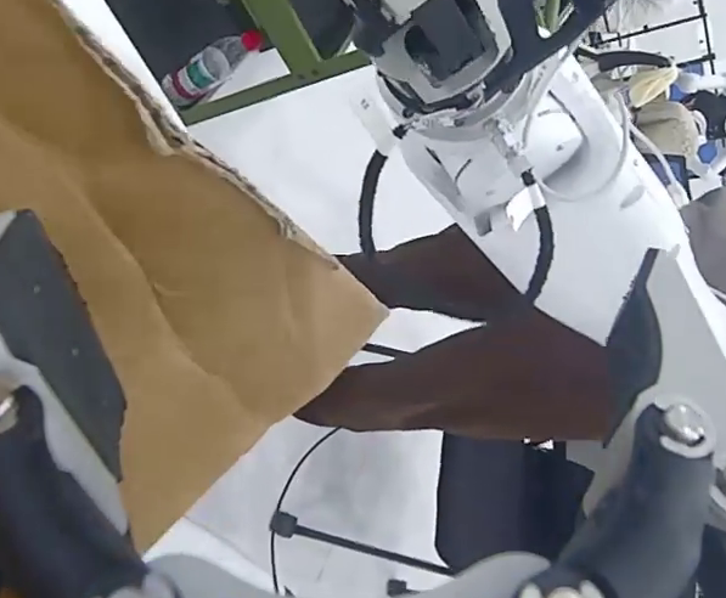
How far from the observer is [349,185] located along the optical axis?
1.78m

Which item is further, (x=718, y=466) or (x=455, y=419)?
(x=455, y=419)

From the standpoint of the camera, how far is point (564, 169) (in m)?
0.34

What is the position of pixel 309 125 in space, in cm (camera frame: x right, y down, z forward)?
(-15.6, -50.6, 165.9)

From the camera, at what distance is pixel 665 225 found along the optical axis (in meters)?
0.36

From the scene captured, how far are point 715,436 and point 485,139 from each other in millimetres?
214

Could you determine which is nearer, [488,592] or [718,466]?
[488,592]

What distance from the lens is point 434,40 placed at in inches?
7.51

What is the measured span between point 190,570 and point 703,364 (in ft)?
0.27

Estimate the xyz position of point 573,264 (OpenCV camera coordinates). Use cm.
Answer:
(13.4, -2.2, 37.0)

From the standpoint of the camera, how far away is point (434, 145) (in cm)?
30.4

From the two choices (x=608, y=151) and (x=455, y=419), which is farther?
(x=455, y=419)

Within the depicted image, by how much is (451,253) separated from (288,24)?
428 millimetres

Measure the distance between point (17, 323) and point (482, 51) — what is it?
17.8cm

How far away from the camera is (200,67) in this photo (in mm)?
1000

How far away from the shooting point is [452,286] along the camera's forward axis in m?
0.94

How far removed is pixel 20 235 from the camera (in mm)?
95

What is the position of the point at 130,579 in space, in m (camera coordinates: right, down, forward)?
(-0.024, 0.029, 0.063)

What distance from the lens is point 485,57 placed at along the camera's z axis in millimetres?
206

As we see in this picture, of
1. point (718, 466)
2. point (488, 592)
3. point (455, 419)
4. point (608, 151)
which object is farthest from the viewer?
point (455, 419)

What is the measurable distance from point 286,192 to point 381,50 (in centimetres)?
135.7

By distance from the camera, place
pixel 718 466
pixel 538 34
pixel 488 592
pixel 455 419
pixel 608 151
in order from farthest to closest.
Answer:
pixel 455 419 > pixel 608 151 > pixel 538 34 > pixel 718 466 > pixel 488 592
